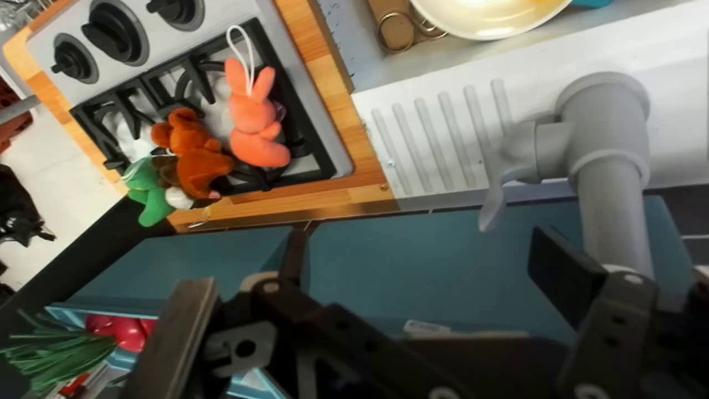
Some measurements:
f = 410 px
Question: Can you measure point (x=148, y=126) to point (x=82, y=346) (inches)? Answer in JSON.
Answer: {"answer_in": 8.7}

Question: How far away does point (x=284, y=122) sit from the point where this was shot (inches)? Answer in JSON.
Answer: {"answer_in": 13.5}

Question: depth of point (x=391, y=134) relative to point (x=615, y=70), how much more
Report lengths in inches. Answer in JSON.
Answer: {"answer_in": 3.6}

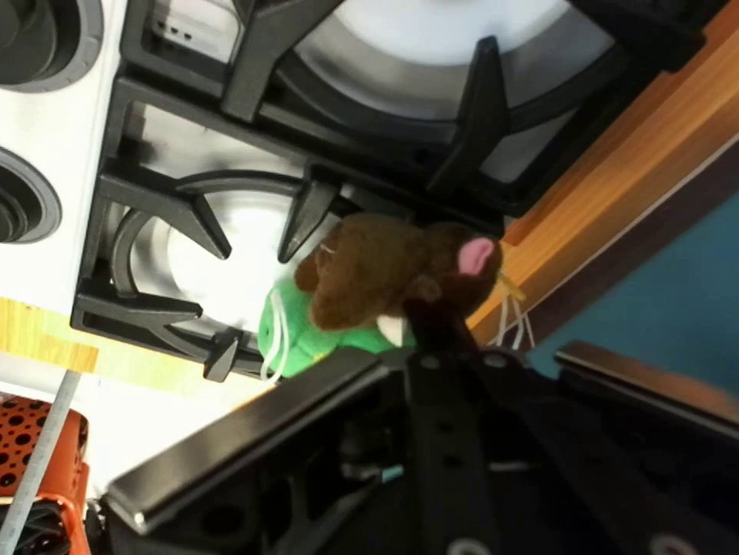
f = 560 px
Question: Can you measure point (x=628, y=373) to point (x=713, y=322) (inches)? Answer in JSON.
Answer: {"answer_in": 2.3}

Question: How far away does point (x=636, y=280) sit from the point where this was shot (inches)? Answer in JSON.
Answer: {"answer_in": 7.2}

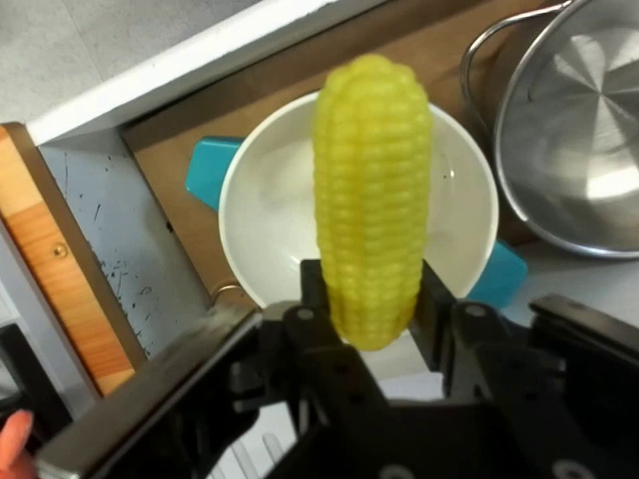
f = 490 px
Question: Can you measure point (x=363, y=260) to point (x=517, y=151) (inches)? Answer in JSON.
Answer: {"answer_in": 4.5}

Question: How far away does point (x=517, y=151) sit from the point where this was shot (inches)? Answer in JSON.
Answer: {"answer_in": 8.5}

